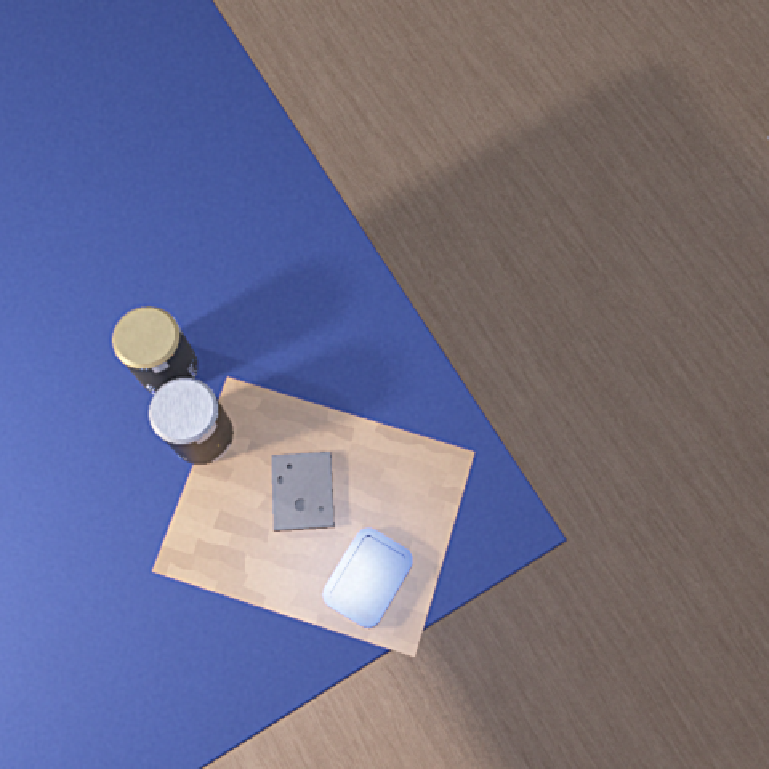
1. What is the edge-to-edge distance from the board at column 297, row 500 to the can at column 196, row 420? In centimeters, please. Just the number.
5.1
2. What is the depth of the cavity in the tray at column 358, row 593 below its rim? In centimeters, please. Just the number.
0.8
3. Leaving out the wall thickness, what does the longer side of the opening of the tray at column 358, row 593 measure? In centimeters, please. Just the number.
8.2
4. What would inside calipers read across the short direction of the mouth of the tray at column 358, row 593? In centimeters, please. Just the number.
5.4
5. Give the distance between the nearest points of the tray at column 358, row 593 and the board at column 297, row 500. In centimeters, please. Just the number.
2.8
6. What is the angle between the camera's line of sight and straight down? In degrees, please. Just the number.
18
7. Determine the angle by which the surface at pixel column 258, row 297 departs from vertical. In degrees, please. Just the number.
90
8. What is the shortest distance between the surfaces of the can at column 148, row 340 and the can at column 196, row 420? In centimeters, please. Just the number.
2.3
